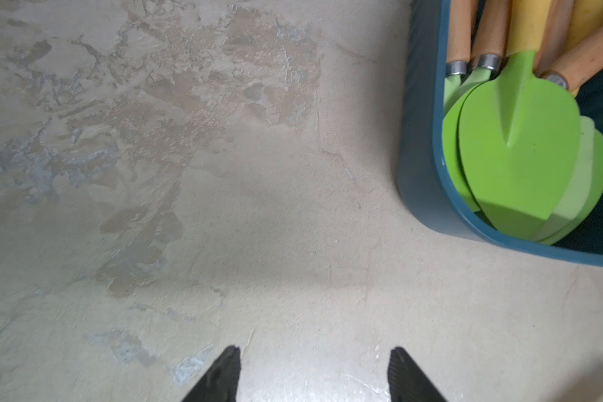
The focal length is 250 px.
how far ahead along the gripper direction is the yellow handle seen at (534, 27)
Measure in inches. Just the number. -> 4.9
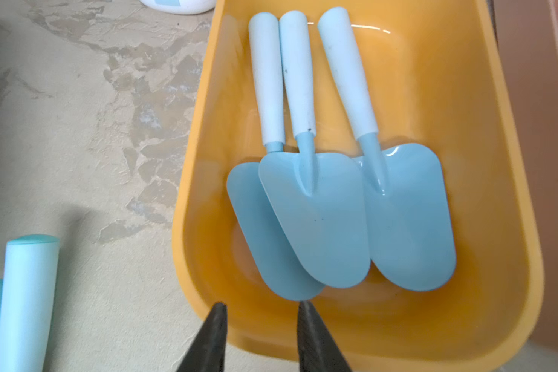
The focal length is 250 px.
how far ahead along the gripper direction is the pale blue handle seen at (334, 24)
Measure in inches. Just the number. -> 6.5
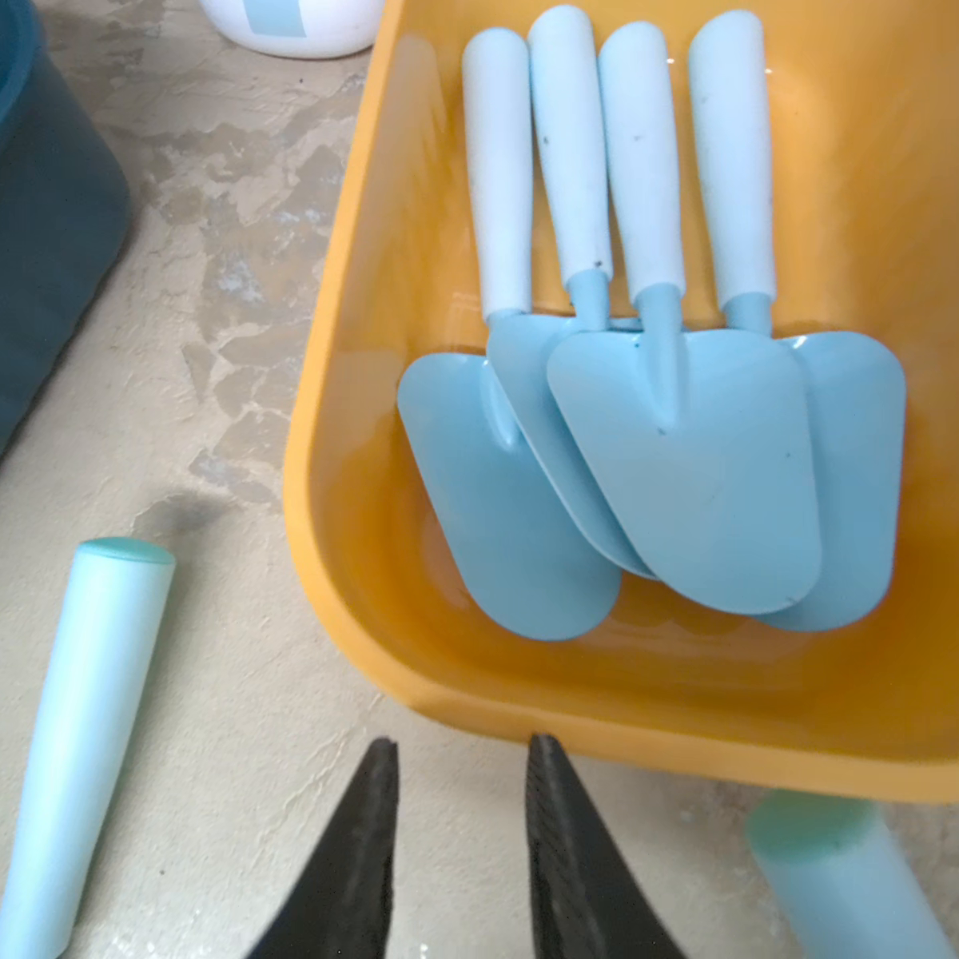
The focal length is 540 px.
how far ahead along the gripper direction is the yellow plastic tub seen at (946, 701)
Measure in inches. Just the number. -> 0.7
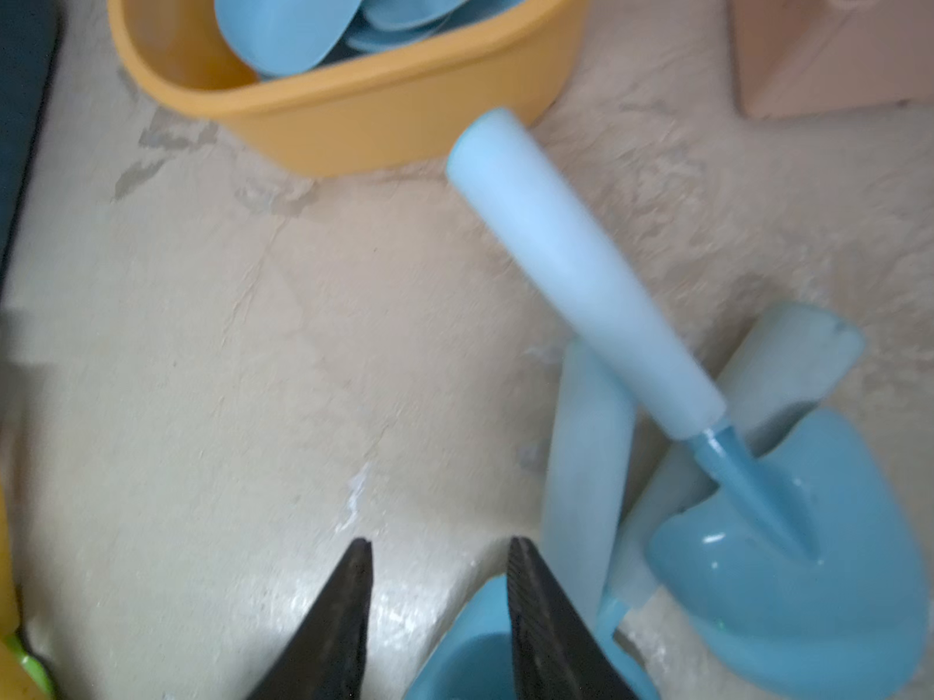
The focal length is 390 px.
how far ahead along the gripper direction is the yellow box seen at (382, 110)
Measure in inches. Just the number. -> 3.2
